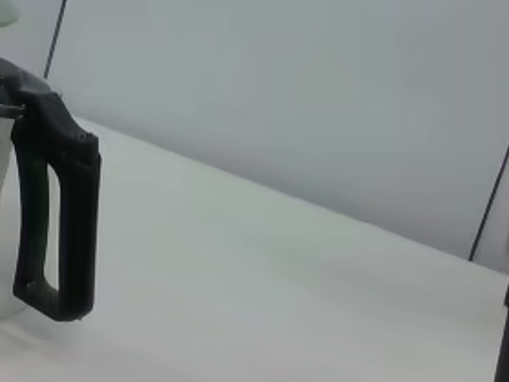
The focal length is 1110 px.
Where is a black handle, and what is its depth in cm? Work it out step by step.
Location: (50, 139)
Opposite edges: (55, 93), (59, 320)
Size in pixels = √((59 - 55)² + (320 - 93)²) = 227 px
Physical size ≈ 10.8 cm
Depth = focal length × physical size / size in pixels = 1110 × 10.8 / 227 = 52.8 cm
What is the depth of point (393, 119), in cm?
89.2
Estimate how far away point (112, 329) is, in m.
0.579
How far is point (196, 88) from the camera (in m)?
0.935
